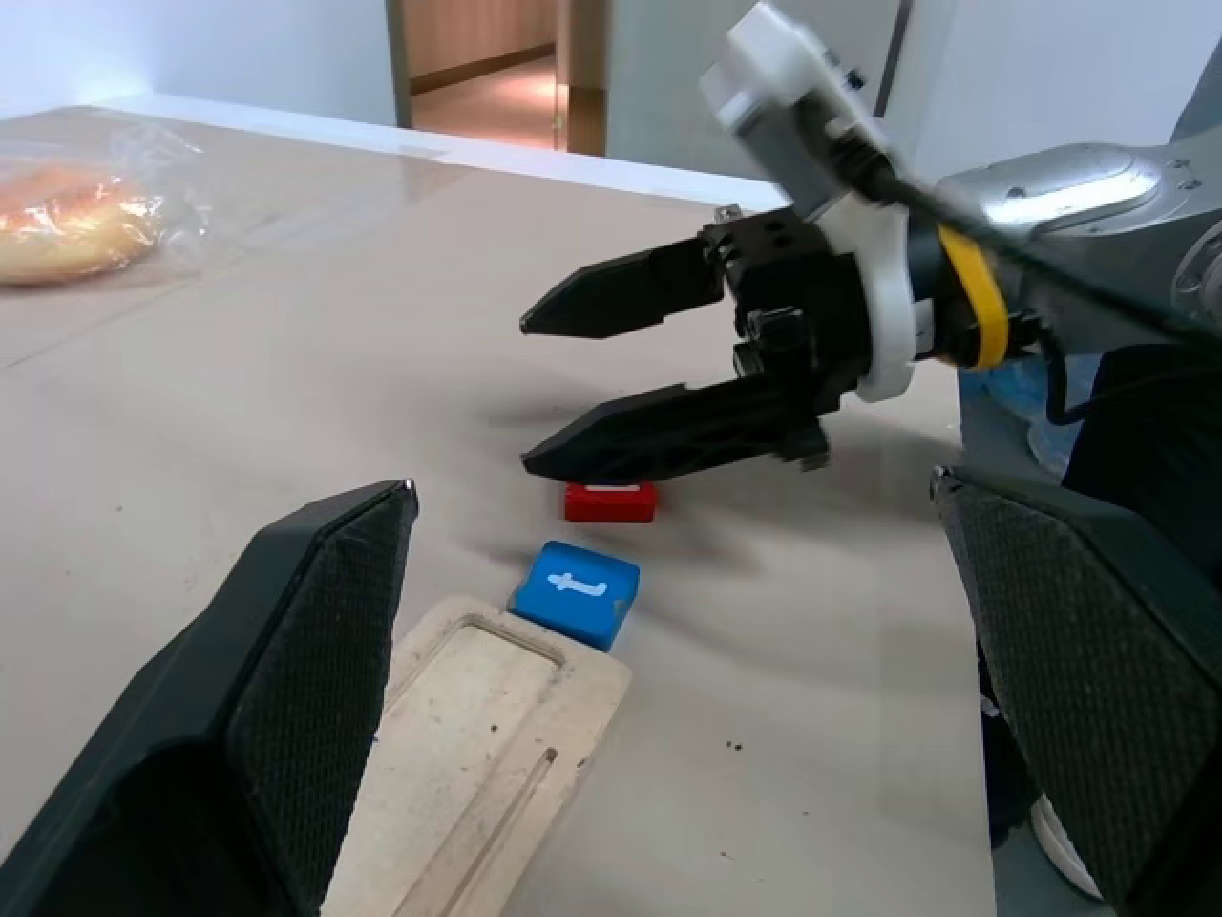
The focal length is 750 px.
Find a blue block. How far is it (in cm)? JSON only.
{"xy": [579, 593], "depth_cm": 21.1}
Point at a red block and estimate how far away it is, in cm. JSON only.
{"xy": [587, 505], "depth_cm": 24.1}
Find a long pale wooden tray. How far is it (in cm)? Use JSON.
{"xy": [499, 711], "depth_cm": 18.4}
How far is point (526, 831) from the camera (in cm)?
16.1
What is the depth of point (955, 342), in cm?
22.3
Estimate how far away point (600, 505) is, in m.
0.241
